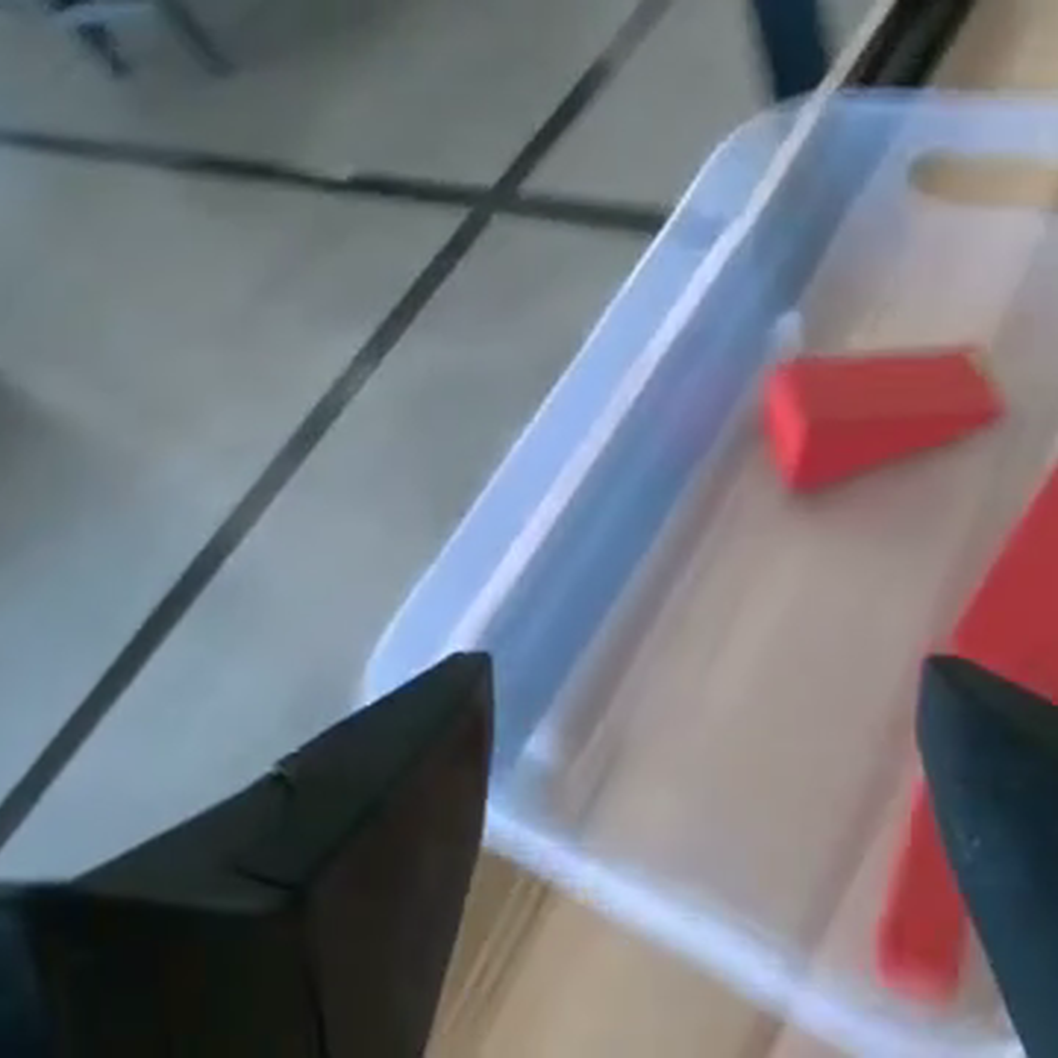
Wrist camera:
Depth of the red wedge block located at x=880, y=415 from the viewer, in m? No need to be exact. Somewhere near 0.26 meters.
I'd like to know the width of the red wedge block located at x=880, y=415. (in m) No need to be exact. Maybe 0.03 meters.
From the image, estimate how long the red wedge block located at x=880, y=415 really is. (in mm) It comes to about 64 millimeters.
